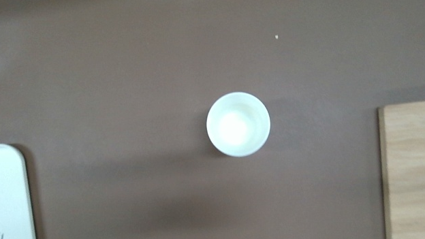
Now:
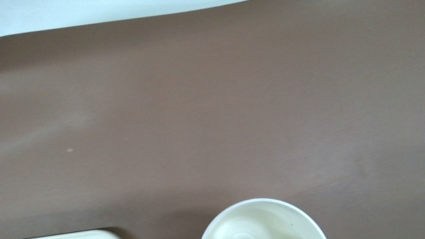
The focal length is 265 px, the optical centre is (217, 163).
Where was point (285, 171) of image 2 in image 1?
[126, 110]
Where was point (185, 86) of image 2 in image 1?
[63, 47]
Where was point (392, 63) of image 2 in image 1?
[203, 37]
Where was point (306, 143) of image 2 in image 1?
[141, 92]
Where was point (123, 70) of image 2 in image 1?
[20, 32]
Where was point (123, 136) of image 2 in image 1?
[23, 81]
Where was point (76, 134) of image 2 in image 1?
out of view
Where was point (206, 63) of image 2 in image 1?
[77, 31]
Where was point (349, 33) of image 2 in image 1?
[176, 12]
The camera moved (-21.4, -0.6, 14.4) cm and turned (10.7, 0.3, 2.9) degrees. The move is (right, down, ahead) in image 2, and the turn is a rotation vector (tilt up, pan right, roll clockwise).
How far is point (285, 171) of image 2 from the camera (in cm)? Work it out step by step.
Same point in image 1: (126, 110)
Lens distortion: small
With the camera's turn undone = (126, 110) rotated by (-10.7, -0.3, -2.9) degrees = (125, 165)
Shift in x = 125 - 285 = -160 px
Pixels from centre = 125 - 217 = -92 px
Depth = (focal length × move right - pixels from centre × move ahead) / shift = (265 × (-21.4) - (-92) × 14.4) / (-160) = (-5671 - (-1324.8)) / (-160) = -4346.2 / (-160) = 27.2 cm
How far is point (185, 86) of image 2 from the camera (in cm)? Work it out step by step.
Same point in image 1: (63, 47)
Lens distortion: small
With the camera's turn undone = (63, 47) rotated by (-10.7, -0.3, -2.9) degrees = (66, 109)
Shift in x = 66 - 185 = -119 px
Pixels from centre = 66 - 217 = -151 px
Depth = (focal length × move right - pixels from centre × move ahead) / shift = (265 × (-21.4) - (-151) × 14.4) / (-119) = (-5671 - (-2174.4)) / (-119) = -3496.6 / (-119) = 29.4 cm
